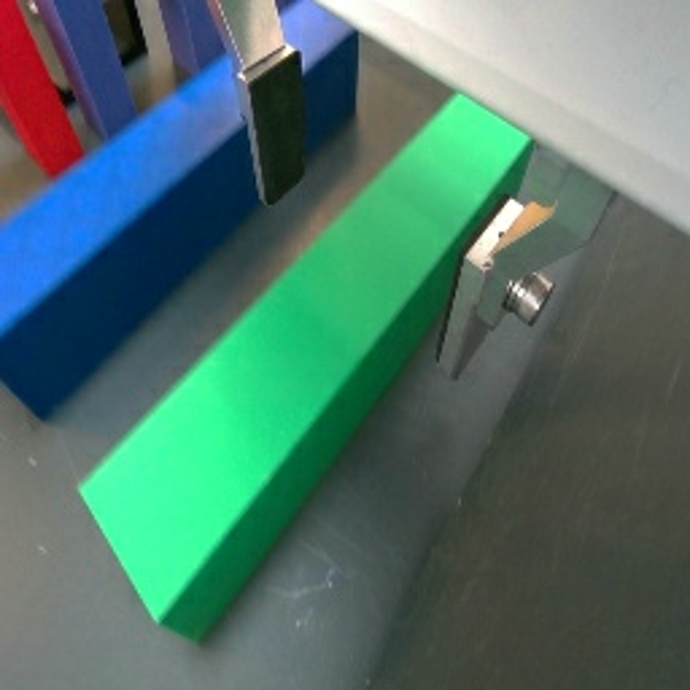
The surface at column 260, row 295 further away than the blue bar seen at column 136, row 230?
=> Yes
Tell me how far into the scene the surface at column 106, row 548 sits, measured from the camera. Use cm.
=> 14.4 centimetres
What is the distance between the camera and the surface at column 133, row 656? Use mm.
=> 130 millimetres
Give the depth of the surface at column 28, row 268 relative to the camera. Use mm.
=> 148 millimetres
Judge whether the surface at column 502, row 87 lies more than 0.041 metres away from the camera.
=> Yes
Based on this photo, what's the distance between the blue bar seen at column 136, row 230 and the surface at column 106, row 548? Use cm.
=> 8.7 centimetres
